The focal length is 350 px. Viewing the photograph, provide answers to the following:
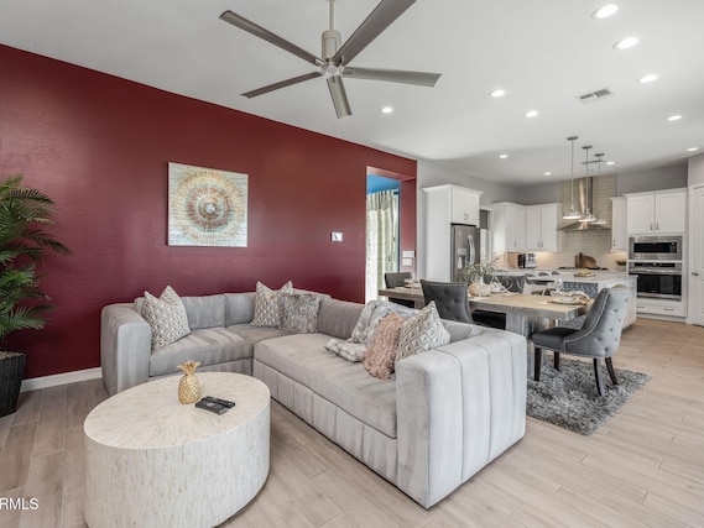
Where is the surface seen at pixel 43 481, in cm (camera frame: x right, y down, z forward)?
(-161, 114, 181)

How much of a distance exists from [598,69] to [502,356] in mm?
2878

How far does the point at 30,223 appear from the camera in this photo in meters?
2.92

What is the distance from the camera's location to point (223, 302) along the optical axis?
368 centimetres

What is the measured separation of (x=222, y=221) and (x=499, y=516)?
3.63m

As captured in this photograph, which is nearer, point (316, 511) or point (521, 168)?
point (316, 511)

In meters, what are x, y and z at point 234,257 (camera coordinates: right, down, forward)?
(-1.40, -0.07, 4.17)

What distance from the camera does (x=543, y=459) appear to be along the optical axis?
2.10 meters

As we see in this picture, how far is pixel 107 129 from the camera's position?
3.32m

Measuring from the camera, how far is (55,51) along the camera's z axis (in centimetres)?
291

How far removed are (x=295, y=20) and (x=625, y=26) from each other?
7.80ft

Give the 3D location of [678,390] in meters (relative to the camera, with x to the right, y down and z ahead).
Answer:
(2.89, 1.12, 3.18)

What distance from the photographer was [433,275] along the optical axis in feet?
20.9

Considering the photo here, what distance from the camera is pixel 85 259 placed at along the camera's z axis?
321cm

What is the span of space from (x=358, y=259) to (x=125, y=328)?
3.46 m

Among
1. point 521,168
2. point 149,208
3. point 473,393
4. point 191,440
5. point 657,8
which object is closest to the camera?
point 191,440

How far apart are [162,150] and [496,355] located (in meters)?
3.66

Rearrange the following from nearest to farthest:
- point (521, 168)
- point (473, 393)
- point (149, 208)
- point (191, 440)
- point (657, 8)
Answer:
point (191, 440) → point (473, 393) → point (657, 8) → point (149, 208) → point (521, 168)

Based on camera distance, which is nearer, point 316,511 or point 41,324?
point 316,511

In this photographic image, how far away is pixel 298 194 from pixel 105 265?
2362mm

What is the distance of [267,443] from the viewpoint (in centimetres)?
184

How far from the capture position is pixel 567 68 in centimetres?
316

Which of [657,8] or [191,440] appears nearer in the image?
[191,440]
